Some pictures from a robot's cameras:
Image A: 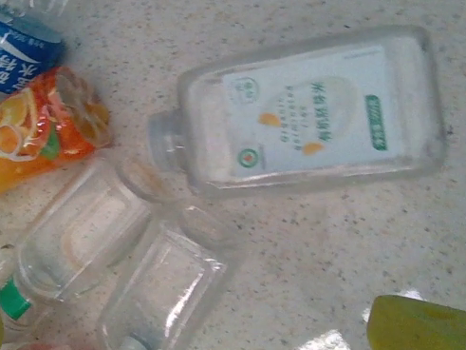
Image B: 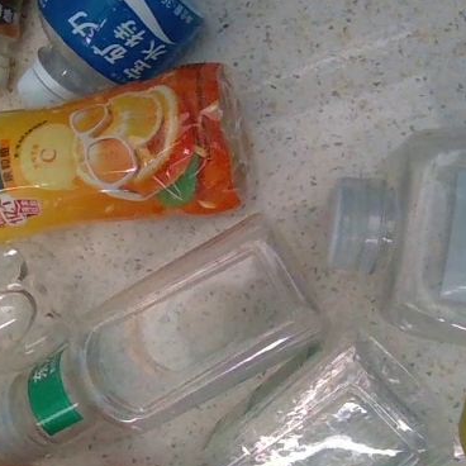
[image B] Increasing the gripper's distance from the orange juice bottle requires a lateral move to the right.
